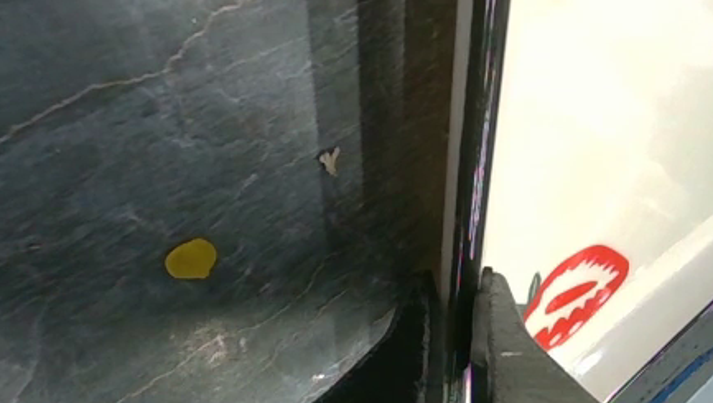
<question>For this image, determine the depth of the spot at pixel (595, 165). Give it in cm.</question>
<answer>16.4</answer>
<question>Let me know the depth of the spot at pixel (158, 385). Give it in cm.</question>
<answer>11.8</answer>
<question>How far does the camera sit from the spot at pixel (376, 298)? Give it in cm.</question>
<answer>14.3</answer>
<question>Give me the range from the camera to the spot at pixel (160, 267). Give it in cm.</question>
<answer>10.4</answer>
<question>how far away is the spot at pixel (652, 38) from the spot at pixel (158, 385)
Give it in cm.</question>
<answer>11.8</answer>
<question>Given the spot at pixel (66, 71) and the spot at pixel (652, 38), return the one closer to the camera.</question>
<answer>spot at pixel (66, 71)</answer>
